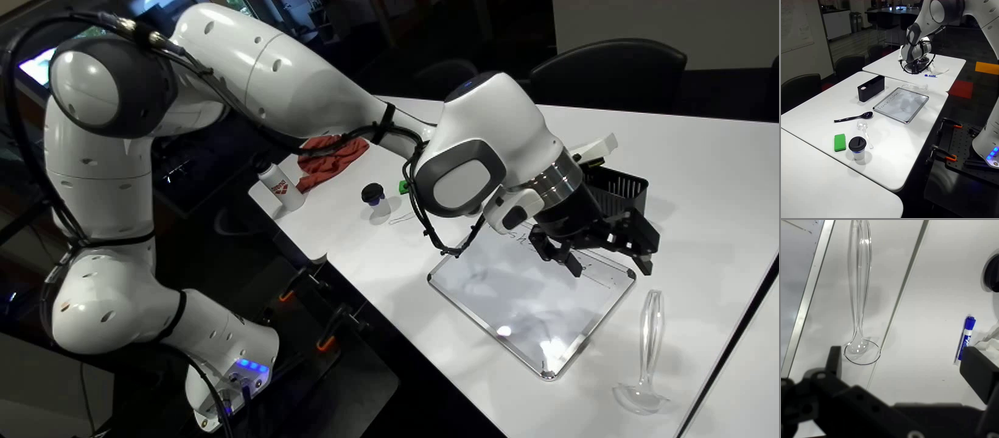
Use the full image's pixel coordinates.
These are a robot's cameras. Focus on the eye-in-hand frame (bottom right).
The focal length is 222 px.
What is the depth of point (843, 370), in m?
0.385
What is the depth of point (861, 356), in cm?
39.3
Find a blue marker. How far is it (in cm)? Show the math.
Position in the image: (965, 338)
Opposite edges: (958, 361), (971, 316)
Span in pixels = √((971 − 958)² + (361 − 316)²) = 47 px
Physical span ≈ 11.2 cm
Distance from the camera = focal length × physical span / span in pixels = 222 × 11.2 / 47 = 52.9 cm
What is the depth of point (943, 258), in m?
0.398
